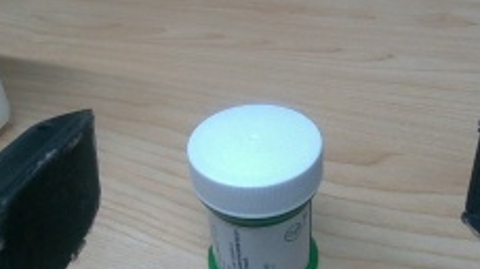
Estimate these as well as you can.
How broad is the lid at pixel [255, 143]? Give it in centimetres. 3.7
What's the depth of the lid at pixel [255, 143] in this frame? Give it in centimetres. 13.5
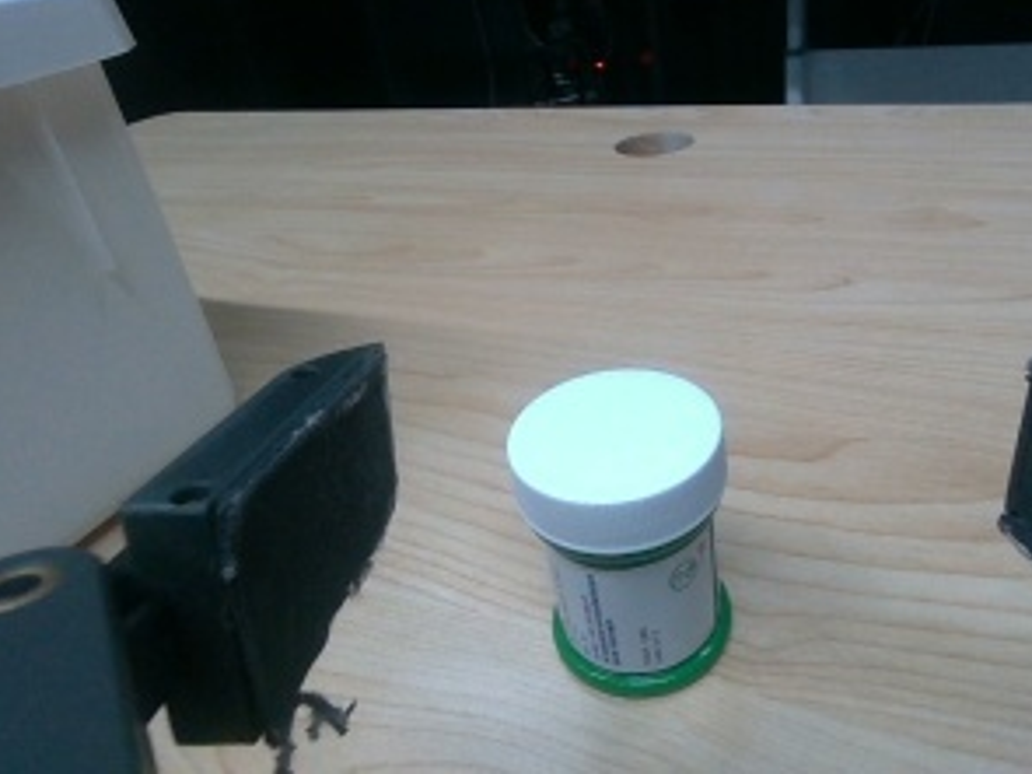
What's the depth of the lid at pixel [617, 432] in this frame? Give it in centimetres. 14.0
